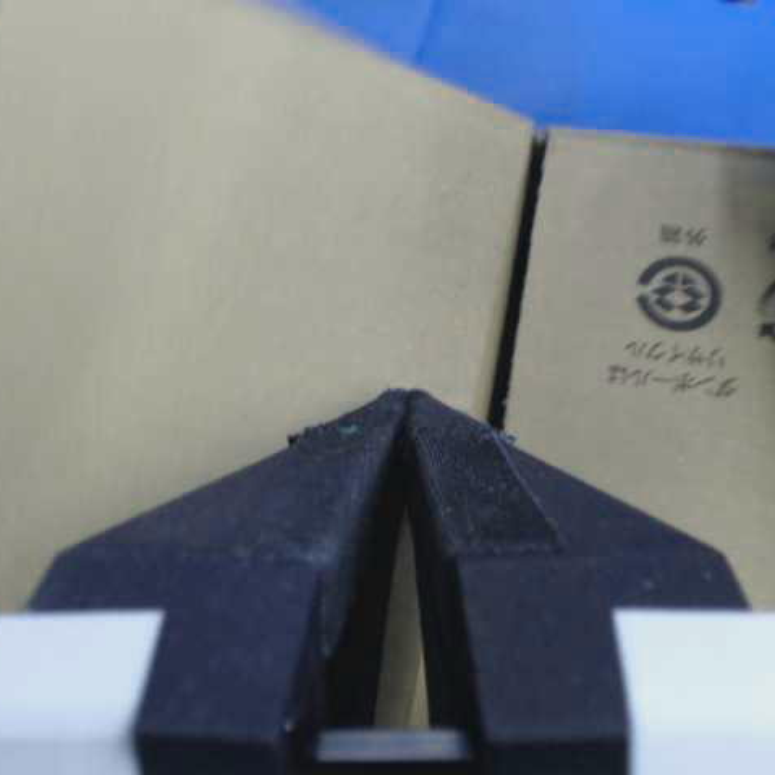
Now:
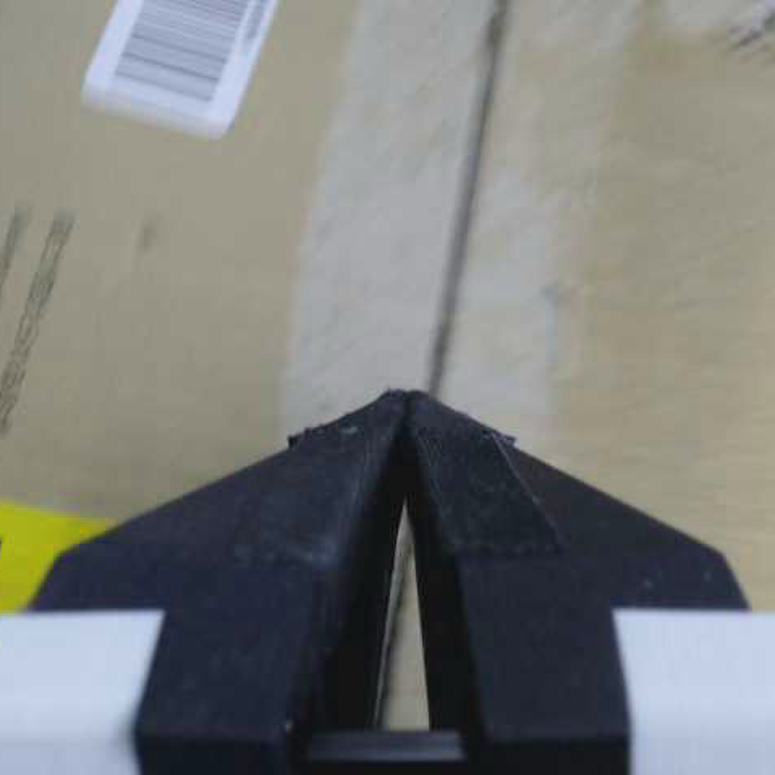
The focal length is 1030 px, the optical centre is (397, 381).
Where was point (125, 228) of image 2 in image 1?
hidden
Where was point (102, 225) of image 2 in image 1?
hidden
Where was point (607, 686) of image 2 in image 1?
on the gripper
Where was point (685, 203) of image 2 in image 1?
out of view
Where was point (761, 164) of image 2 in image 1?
out of view
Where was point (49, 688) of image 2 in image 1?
on the gripper
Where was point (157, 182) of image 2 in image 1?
hidden
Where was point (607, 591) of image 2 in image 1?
on the gripper
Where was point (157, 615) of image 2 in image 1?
on the gripper
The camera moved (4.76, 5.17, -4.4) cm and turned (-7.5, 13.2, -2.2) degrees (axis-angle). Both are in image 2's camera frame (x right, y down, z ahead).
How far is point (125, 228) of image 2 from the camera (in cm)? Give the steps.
Match in image 1: hidden, so can't triangulate
Depth ≈ 21.0 cm
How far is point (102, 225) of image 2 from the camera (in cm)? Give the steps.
Match in image 1: hidden, so can't triangulate
Depth ≈ 21.0 cm
